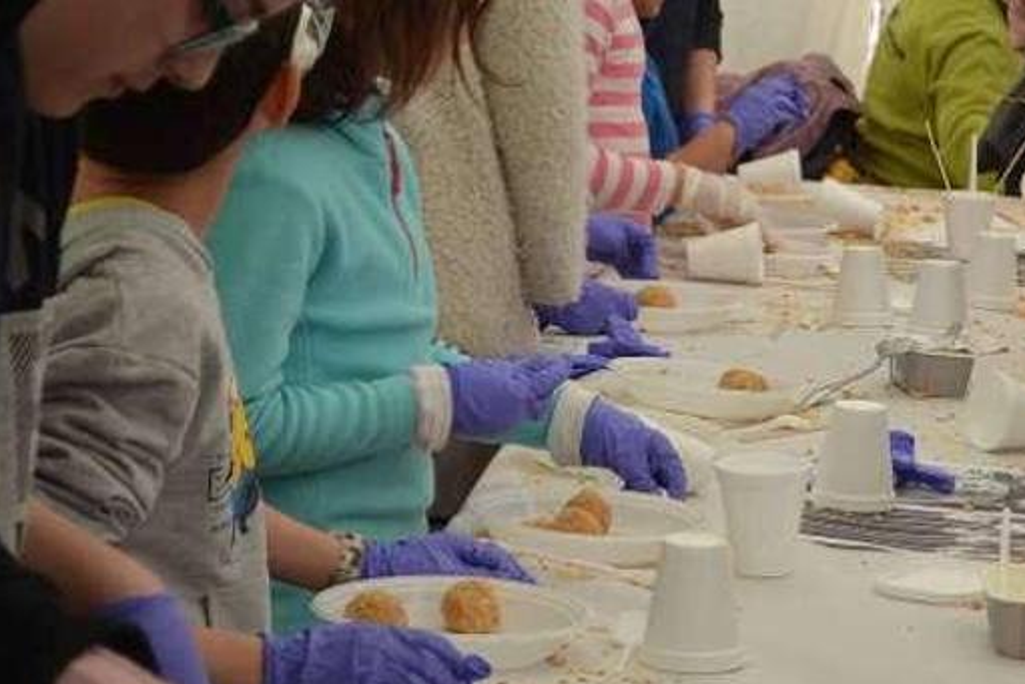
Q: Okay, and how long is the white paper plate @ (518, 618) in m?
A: It comes to about 0.19 meters.
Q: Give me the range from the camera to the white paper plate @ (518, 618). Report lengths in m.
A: 2.98 meters.
